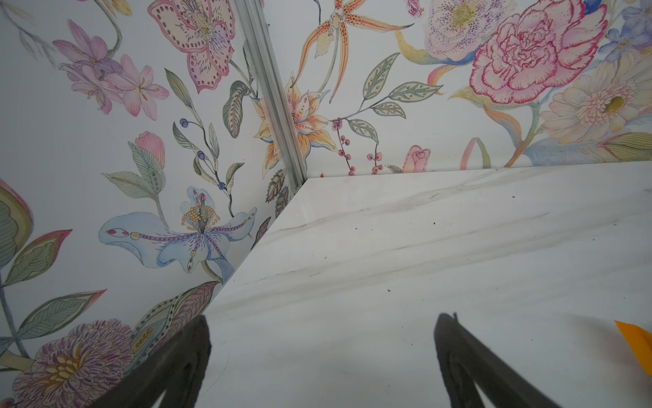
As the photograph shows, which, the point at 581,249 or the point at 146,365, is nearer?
the point at 146,365

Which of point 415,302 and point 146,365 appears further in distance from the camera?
point 415,302

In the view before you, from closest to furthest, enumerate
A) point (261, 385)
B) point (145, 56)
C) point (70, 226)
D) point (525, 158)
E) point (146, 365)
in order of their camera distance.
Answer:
point (146, 365)
point (261, 385)
point (70, 226)
point (145, 56)
point (525, 158)

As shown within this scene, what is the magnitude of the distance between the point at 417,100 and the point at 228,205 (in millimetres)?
392

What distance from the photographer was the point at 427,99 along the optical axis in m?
0.424

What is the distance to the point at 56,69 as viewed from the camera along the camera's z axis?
0.216 metres

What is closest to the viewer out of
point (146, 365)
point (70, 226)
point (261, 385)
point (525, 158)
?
point (146, 365)

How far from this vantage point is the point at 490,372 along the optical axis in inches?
2.56

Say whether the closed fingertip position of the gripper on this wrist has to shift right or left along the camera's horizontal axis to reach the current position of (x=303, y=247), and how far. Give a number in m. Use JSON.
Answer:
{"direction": "left", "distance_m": 0.029}

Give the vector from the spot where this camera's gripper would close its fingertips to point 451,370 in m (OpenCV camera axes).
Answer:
(0.048, 0.008, -0.010)

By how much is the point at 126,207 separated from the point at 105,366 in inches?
6.33

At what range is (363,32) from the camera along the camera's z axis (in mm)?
407

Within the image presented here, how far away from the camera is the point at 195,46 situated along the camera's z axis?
13.55 inches

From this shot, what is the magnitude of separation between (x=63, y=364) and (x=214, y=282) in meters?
0.172

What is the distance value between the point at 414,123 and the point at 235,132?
0.342m

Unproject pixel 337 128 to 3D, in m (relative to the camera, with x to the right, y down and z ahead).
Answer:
(0.033, -0.145, 0.506)

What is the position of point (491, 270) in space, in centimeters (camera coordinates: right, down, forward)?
(17.8, 7.1, 24.1)

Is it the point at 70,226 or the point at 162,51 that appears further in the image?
the point at 162,51

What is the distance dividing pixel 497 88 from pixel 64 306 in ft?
2.057

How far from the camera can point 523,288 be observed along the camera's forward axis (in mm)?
219

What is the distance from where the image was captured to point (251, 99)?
45.4 centimetres

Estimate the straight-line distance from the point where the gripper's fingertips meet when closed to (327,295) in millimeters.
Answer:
178

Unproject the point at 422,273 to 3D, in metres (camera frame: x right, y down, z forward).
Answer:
(0.113, 0.079, 0.259)

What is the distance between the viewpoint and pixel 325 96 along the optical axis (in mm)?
482

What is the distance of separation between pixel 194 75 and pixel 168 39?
47mm

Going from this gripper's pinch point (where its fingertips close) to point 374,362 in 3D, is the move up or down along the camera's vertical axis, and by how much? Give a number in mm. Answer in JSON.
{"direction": "down", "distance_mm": 81}

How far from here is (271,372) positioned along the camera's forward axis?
20.9cm
